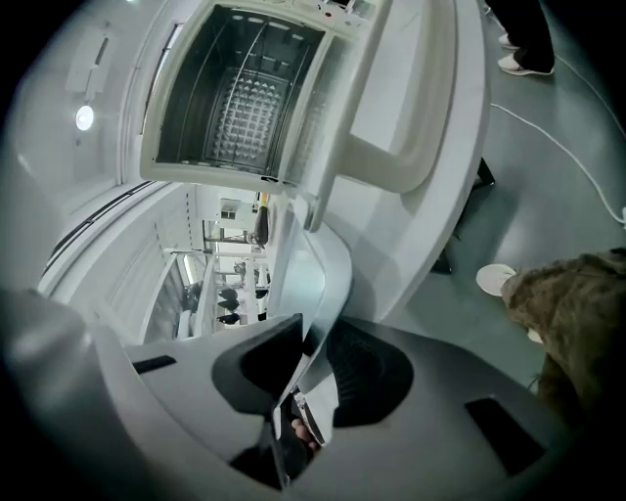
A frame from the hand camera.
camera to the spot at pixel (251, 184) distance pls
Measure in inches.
About 8.8 inches from the camera.
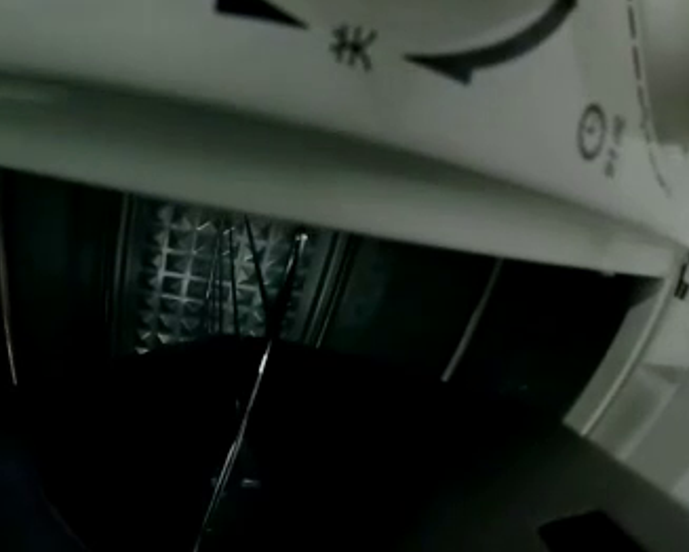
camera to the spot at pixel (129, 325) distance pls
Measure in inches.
About 11.3 inches from the camera.
